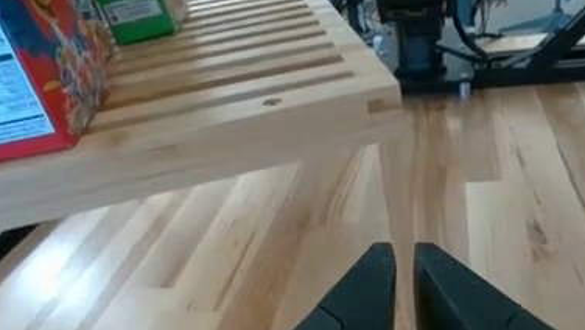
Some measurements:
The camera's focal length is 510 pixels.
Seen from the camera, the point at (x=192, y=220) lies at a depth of 18 inches.
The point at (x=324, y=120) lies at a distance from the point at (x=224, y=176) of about 2 inches.
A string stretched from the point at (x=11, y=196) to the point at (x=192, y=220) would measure 10 inches.
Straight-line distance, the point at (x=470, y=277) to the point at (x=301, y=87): 7 inches.
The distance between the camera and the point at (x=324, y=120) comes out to 9 inches.
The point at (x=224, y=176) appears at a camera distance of 9 inches.
